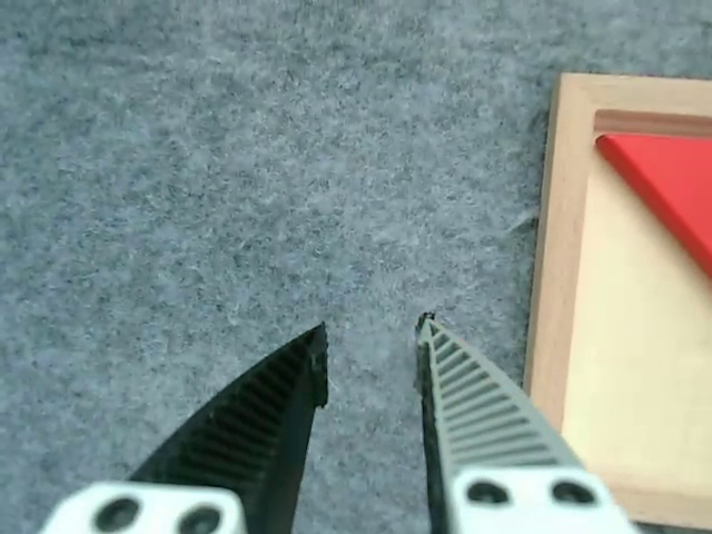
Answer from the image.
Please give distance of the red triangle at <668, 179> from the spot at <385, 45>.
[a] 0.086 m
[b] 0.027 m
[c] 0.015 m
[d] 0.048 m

[a] 0.086 m

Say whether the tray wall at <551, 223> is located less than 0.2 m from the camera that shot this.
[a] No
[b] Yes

[b] Yes

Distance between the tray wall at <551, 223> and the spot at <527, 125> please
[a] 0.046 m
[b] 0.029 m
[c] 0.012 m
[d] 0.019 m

[b] 0.029 m

